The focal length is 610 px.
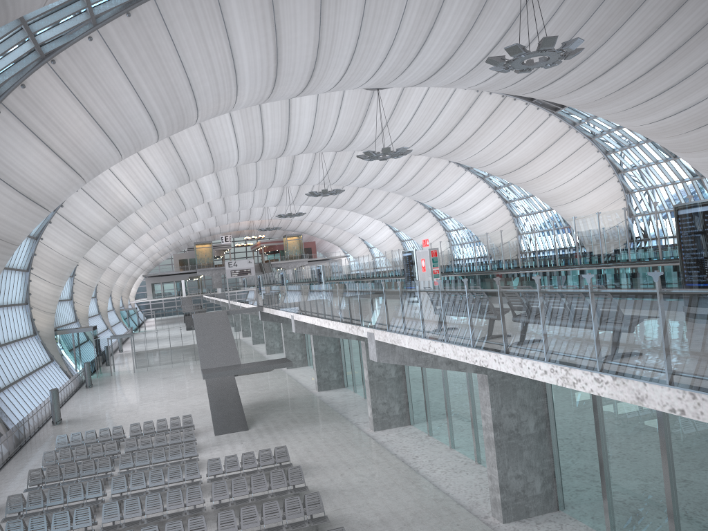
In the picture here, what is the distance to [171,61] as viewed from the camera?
25.4m

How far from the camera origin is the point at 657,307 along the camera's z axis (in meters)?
5.67

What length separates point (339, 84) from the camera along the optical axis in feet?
110

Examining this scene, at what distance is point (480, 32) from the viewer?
30.5 m

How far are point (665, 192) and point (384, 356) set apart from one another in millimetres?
44873

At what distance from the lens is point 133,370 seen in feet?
167

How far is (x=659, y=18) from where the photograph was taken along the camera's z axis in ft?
102

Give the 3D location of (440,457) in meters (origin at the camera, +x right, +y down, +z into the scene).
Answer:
(2.88, 6.36, 20.32)

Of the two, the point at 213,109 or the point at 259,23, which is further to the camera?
the point at 213,109

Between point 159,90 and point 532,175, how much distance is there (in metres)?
37.9

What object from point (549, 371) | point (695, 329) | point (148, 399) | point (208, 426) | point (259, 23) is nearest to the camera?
point (695, 329)

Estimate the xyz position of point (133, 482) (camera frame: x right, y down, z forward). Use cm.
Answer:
(-671, 660, 1862)

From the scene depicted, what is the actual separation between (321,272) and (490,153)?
26.0 metres

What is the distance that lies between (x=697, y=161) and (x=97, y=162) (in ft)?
124

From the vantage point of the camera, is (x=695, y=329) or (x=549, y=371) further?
(x=549, y=371)

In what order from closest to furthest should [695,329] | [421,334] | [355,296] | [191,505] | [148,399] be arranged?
[695,329] < [421,334] < [355,296] < [191,505] < [148,399]

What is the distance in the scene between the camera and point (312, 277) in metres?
48.5

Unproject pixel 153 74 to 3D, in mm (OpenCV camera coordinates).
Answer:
(-8329, -7928, 25427)

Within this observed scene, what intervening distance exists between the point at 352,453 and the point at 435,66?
21.5 m

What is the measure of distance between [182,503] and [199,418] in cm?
1342

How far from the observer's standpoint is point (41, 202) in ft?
89.8

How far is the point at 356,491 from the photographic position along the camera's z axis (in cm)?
1768

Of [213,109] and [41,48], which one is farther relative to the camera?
[213,109]
